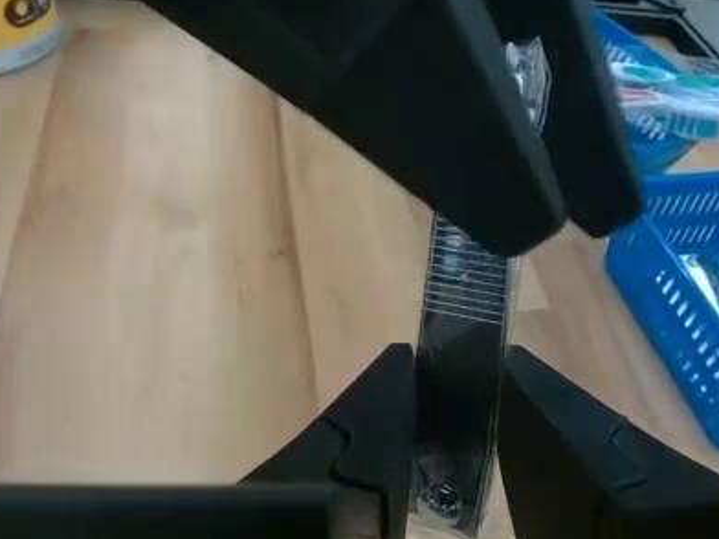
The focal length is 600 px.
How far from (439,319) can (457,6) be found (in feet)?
0.154

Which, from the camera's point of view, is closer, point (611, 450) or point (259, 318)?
point (611, 450)

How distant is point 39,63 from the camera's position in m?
0.403

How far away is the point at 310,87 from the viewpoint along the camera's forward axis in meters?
0.089

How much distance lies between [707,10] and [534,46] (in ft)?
10.625

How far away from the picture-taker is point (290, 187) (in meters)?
0.359

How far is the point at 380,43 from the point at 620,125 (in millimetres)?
51

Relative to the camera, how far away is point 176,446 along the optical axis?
0.831 feet

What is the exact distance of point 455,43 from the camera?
0.249ft

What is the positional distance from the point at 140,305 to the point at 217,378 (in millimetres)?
55

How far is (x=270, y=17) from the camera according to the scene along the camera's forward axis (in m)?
0.085

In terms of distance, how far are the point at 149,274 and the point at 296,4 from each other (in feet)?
0.810

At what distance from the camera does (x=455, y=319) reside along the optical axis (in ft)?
0.313

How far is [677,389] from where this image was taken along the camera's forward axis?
0.991ft

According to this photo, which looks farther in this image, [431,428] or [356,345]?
[356,345]

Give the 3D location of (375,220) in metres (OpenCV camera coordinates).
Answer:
(0.010, -0.028, 0.351)

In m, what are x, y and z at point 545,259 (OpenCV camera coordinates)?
(0.111, -0.006, 0.350)

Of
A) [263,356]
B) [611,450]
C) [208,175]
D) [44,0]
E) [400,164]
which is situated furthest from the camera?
[44,0]

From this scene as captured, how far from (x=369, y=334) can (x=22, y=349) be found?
0.155 m

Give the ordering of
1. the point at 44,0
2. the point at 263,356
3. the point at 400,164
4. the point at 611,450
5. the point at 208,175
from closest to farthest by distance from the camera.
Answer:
1. the point at 611,450
2. the point at 400,164
3. the point at 263,356
4. the point at 208,175
5. the point at 44,0

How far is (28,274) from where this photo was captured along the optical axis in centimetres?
29.8

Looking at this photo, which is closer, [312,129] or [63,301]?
[63,301]

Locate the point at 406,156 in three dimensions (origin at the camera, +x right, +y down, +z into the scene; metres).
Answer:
(0.007, -0.016, 0.086)
